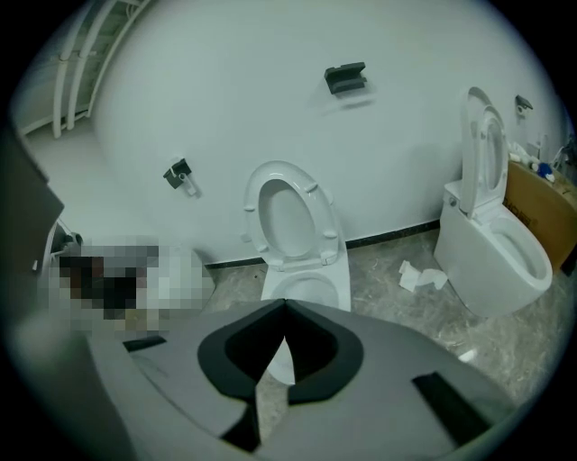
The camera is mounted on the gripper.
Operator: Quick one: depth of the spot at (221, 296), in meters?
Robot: 1.156 m
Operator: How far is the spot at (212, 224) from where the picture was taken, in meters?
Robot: 1.072 m
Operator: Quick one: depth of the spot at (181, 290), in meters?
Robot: 0.926 m
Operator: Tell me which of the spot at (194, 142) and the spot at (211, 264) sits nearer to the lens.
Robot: The spot at (194, 142)
